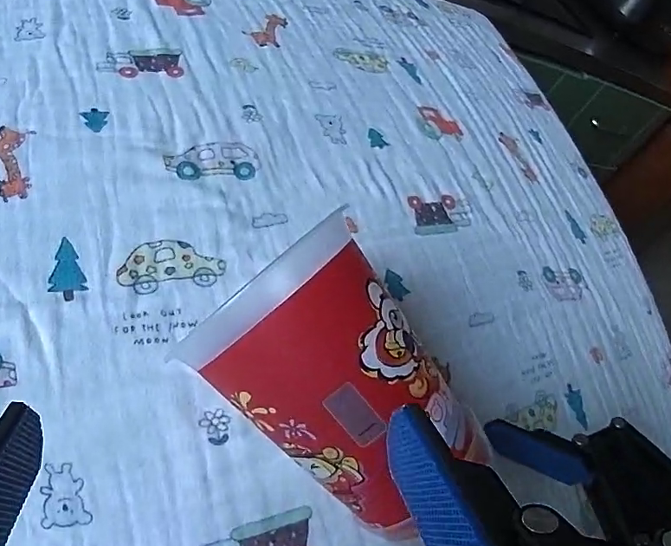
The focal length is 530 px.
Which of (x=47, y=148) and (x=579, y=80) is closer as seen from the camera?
(x=47, y=148)

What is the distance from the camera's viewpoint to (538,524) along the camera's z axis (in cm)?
8.0

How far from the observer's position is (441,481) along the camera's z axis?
0.097 meters

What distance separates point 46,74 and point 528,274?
33.7 cm

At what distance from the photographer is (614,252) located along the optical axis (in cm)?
42.6

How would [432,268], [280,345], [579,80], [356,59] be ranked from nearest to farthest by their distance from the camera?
[280,345]
[432,268]
[356,59]
[579,80]

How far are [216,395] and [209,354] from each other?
0.056 m

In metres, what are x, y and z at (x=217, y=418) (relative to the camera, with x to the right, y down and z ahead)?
(-0.048, 0.062, 0.217)

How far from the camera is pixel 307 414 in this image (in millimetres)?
175

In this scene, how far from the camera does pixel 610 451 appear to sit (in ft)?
0.729

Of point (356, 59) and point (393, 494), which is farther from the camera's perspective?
point (356, 59)

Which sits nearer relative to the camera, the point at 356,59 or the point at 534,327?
the point at 534,327

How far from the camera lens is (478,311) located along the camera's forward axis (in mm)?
313

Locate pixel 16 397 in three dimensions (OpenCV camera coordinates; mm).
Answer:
(-126, 52, 183)

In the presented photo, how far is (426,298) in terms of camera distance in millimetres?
300

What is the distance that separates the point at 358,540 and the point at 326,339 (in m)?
0.107

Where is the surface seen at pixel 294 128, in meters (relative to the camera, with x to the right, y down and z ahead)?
(-0.024, -0.090, 0.326)

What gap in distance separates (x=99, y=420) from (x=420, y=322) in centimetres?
17.3

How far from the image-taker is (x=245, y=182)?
28.7 cm

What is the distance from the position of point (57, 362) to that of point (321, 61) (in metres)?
0.286

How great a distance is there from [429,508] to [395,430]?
25 mm

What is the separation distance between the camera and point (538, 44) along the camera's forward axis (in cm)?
70.9

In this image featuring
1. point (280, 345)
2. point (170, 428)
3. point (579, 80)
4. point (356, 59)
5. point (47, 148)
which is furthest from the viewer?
point (579, 80)
